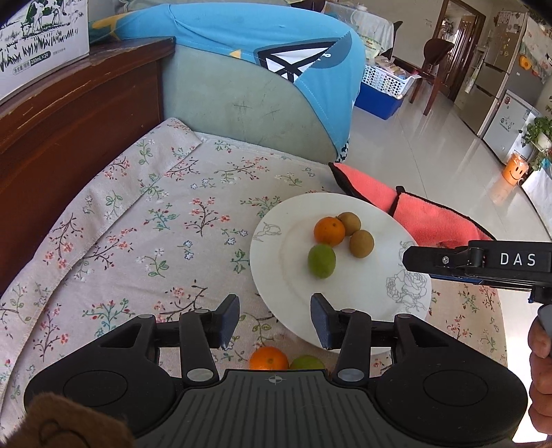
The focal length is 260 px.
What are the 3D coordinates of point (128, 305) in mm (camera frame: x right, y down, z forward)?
(-137, 62, 204)

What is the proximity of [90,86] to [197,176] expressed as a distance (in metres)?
0.20

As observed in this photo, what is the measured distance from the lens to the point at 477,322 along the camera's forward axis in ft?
0.81

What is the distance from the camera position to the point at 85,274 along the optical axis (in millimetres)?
215

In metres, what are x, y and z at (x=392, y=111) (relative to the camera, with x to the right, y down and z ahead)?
(0.813, -0.889, 1.512)

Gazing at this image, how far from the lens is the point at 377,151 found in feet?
3.90

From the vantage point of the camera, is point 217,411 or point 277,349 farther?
point 277,349

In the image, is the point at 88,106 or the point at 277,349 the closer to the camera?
the point at 277,349

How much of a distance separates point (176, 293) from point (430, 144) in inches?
72.01

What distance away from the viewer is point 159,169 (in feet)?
1.08

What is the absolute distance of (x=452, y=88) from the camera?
3199 millimetres

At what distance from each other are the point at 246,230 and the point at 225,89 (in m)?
0.24

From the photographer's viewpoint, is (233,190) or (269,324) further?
(233,190)

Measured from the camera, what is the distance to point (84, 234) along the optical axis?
0.22 meters

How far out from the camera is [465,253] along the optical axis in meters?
0.13

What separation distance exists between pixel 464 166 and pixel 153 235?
191.1cm

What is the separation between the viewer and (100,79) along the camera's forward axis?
19.5 centimetres

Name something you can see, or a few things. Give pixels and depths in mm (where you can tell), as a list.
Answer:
- pink towel (414,214): 316 mm
- milk carton box (38,38)
- dark wooden cabinet (69,114)
- white plate (276,261): 252 mm
- blue cushion (241,38): 281 mm
